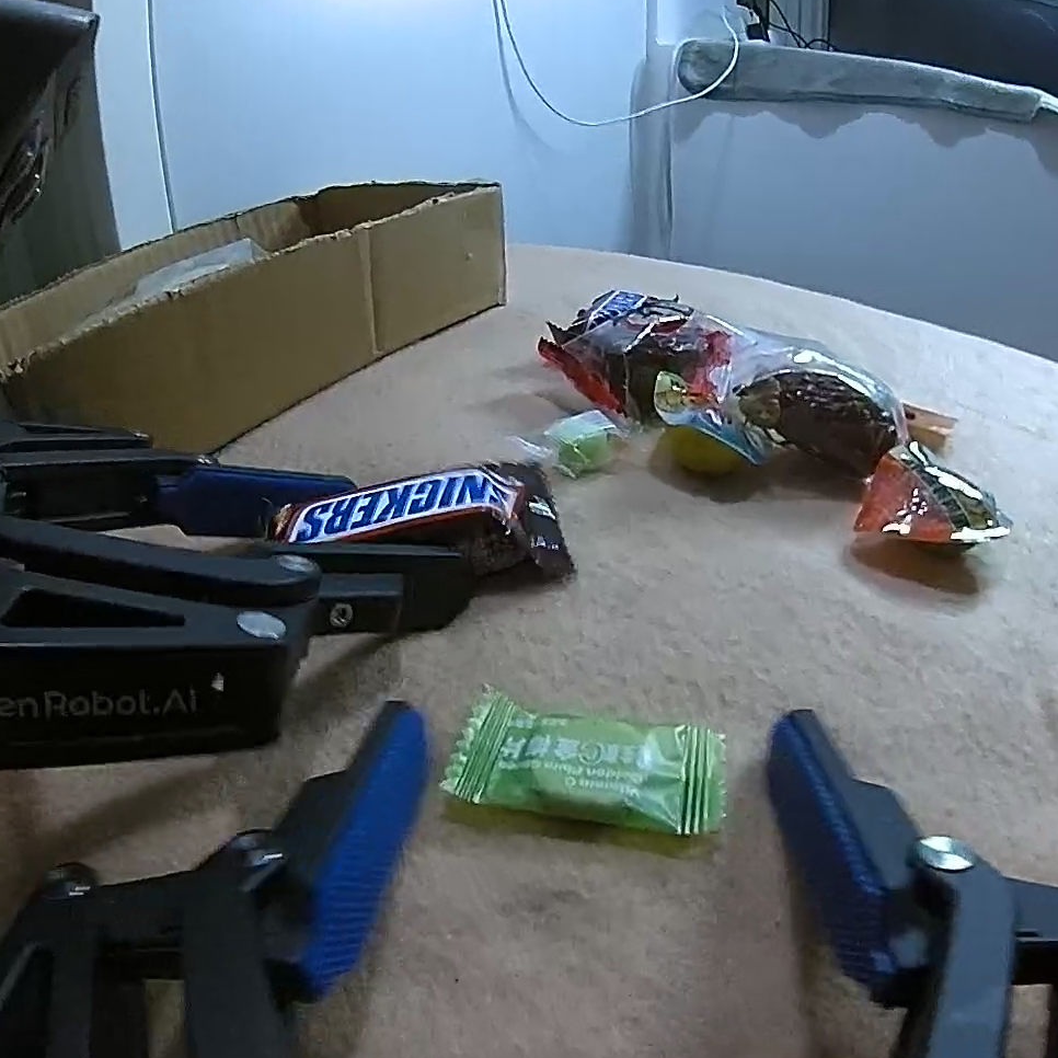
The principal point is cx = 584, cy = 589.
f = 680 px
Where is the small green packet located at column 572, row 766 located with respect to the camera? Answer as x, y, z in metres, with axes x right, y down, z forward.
(-0.004, 0.038, 0.112)
